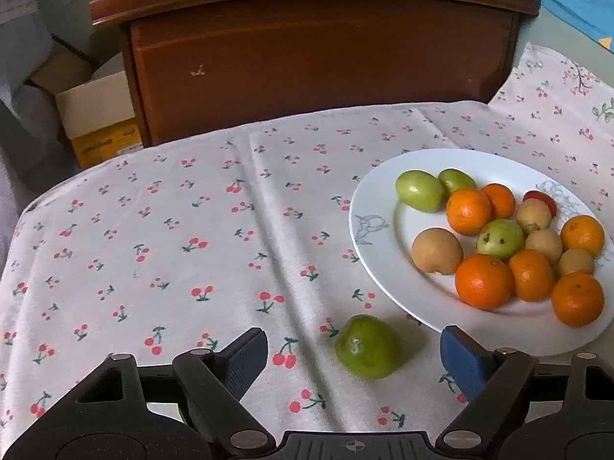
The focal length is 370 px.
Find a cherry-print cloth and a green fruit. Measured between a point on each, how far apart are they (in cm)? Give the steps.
Cherry-print cloth: at (159, 253), depth: about 22.3 cm
Green fruit: at (368, 347), depth: about 16.1 cm
Offset across the image: about 14.6 cm
Depth offset = 22.3 - 16.1 = 6.2 cm
Straight-line distance = sqrt(offset across the image^2 + depth offset^2) = sqrt(14.6^2 + 6.2^2) = 15.9 cm
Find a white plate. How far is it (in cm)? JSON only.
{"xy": [384, 226], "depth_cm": 23.7}
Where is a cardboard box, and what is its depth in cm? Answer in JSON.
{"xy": [94, 105], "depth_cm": 36.1}
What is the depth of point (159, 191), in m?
0.271
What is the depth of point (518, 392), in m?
0.076
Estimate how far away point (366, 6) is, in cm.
30.3
